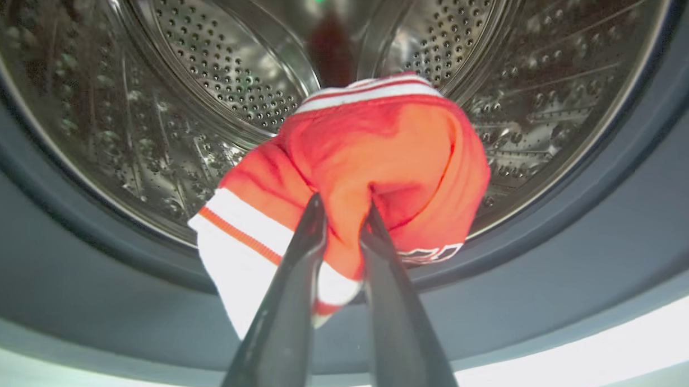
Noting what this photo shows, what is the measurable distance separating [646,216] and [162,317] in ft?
0.921

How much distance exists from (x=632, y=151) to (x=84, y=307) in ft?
1.022

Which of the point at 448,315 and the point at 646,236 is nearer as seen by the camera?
the point at 646,236

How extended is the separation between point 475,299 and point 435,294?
33mm

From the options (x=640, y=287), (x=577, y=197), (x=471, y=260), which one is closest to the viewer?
(x=640, y=287)

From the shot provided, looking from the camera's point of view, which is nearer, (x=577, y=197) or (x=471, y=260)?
(x=577, y=197)

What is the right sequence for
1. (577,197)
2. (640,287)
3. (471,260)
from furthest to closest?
(471,260)
(577,197)
(640,287)

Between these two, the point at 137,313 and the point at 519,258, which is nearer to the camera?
the point at 137,313

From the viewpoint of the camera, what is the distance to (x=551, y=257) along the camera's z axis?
0.191m

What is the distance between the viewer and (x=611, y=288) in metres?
0.153

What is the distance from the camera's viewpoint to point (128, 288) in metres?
0.157

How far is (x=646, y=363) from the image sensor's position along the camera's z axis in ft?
0.617

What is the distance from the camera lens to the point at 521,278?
0.201m

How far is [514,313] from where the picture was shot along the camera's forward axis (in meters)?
0.192

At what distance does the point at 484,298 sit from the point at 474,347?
0.037 m

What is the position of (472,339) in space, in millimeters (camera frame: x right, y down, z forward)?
(92, 104, 198)

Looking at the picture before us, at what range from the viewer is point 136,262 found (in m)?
0.169

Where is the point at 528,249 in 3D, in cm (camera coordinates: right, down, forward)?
(13.9, 4.2, 20.6)

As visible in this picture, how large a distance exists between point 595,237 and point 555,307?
52 mm

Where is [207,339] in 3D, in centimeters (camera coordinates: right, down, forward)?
(-8.7, 9.3, 17.7)

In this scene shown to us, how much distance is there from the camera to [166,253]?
18.9cm

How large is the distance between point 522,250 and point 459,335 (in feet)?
0.262

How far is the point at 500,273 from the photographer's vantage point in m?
0.215
